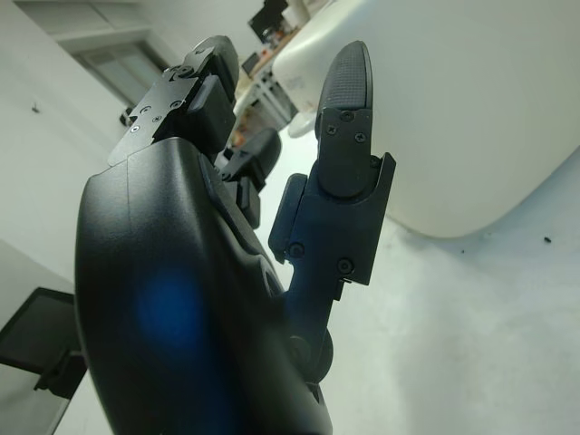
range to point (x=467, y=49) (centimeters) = 12.2
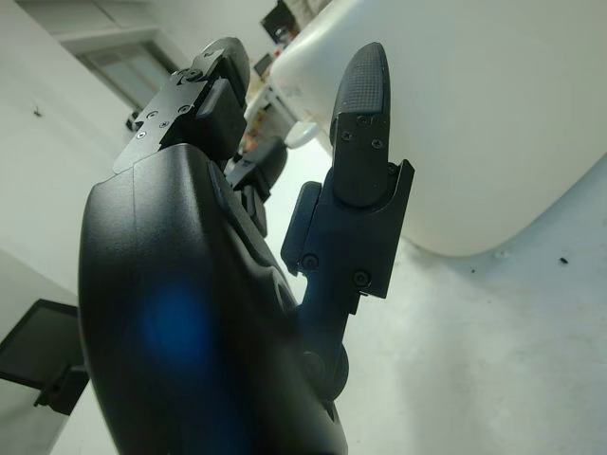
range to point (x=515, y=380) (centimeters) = 12.5
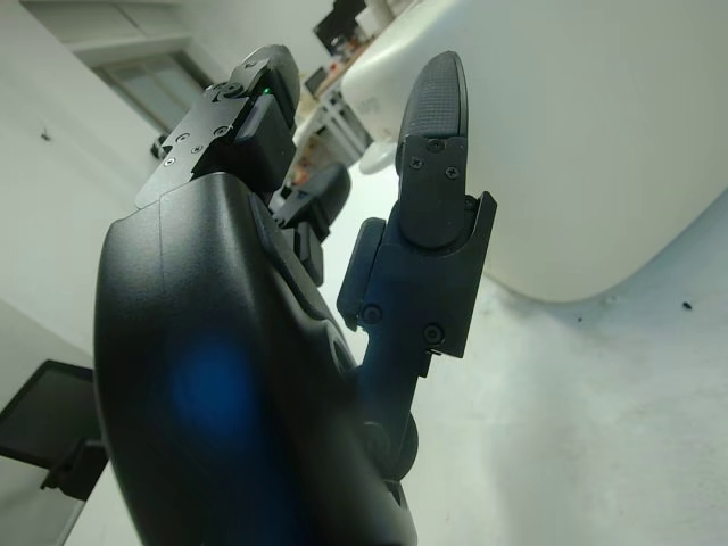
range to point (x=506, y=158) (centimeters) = 13.3
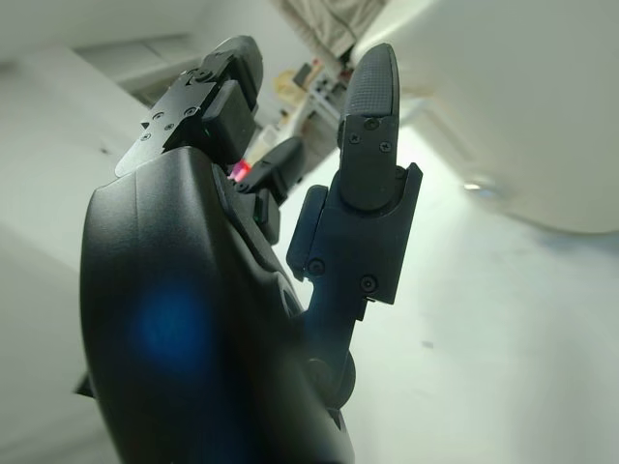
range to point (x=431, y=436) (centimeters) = 16.5
